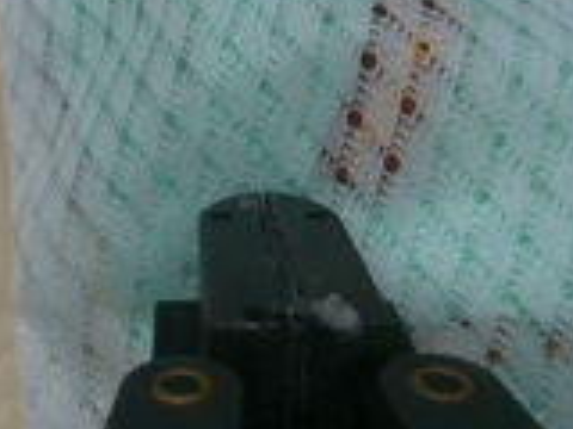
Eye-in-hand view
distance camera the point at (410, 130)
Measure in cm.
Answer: 13.4 cm
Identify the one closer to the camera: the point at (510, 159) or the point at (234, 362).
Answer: the point at (234, 362)
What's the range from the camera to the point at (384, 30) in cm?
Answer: 14.2 cm
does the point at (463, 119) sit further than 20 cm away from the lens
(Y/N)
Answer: N
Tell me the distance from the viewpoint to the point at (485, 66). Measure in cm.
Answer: 14.0 cm
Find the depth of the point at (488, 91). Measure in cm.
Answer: 13.8 cm
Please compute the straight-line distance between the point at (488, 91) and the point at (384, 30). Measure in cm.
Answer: 2.1 cm
